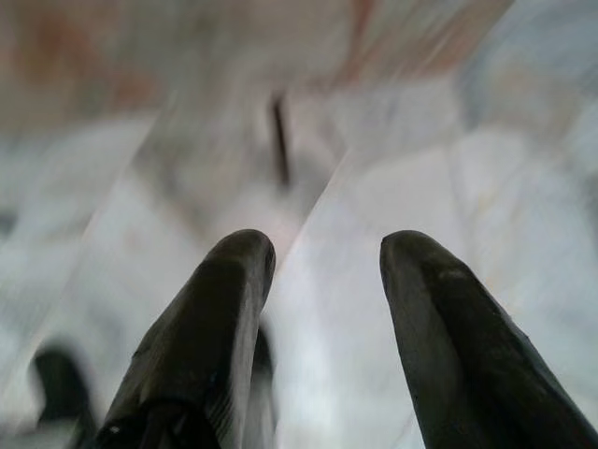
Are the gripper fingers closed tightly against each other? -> No, they are apart.
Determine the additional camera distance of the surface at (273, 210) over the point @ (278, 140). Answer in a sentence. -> The extra depth of the surface at (273, 210) over the point @ (278, 140) is 110 millimeters.
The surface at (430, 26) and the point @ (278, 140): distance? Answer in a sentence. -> The surface at (430, 26) and the point @ (278, 140) sit about 265 millimeters from each other.
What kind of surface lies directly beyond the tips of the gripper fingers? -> A pale, whitish surface with blurry mottling lies beyond the fingertips.
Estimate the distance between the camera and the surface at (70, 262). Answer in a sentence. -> From the look of it, the surface at (70, 262) is 631 millimeters from the camera.
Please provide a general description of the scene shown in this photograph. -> The photograph shows a blurry, pale surface with whitish and greyish mottling and some reddish-brown patches towards the top. Two dark gripper fingers extend into view from the bottom edge. Other details are difficult to identify because the background is out of focus.
